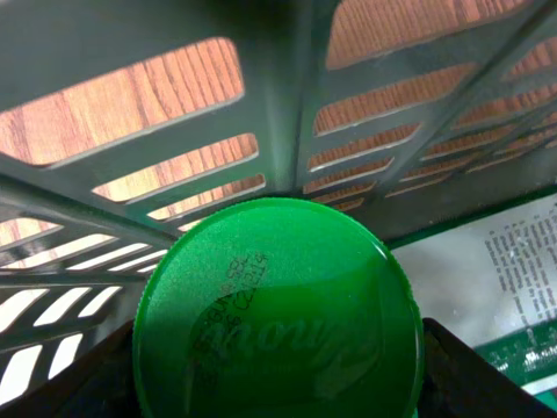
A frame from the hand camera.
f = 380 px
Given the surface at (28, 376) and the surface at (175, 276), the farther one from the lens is the surface at (28, 376).
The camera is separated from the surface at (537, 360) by 156 millimetres.
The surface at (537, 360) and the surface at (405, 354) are 117 millimetres apart.
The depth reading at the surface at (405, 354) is 79 millimetres.
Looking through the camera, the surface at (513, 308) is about 160 millimetres away.
